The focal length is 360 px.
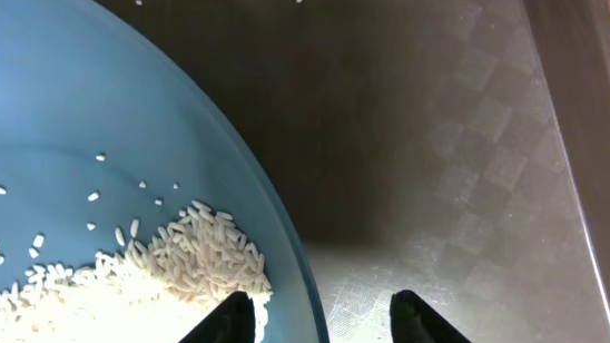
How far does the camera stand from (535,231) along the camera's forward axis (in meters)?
0.122

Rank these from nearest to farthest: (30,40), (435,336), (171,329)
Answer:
(435,336), (30,40), (171,329)

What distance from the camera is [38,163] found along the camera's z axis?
123mm

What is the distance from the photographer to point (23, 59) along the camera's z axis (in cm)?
10.8

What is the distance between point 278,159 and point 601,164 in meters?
0.111

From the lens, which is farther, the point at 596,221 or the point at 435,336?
the point at 596,221

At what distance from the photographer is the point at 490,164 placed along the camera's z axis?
121 millimetres

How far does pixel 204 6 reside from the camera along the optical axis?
12.3cm

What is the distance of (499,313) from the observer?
0.123m

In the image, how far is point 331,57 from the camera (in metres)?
0.122

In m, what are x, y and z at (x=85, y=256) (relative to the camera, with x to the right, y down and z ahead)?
(-0.075, 0.029, 0.124)

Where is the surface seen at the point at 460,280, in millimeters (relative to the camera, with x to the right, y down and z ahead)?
(55, 38, 123)

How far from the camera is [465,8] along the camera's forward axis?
0.119 metres

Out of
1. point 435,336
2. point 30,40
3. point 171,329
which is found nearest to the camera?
point 435,336

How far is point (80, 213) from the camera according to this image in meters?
0.124

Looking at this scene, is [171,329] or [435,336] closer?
[435,336]

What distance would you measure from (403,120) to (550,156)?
52 mm

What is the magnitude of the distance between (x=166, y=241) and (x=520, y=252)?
0.398ft

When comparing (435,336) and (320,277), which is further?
(320,277)

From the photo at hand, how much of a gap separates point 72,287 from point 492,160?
0.495 ft

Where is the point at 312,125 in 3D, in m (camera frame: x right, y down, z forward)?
(0.003, -0.016, 0.123)

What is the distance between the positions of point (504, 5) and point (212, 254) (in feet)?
0.416

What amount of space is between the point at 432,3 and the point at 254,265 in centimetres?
10.3
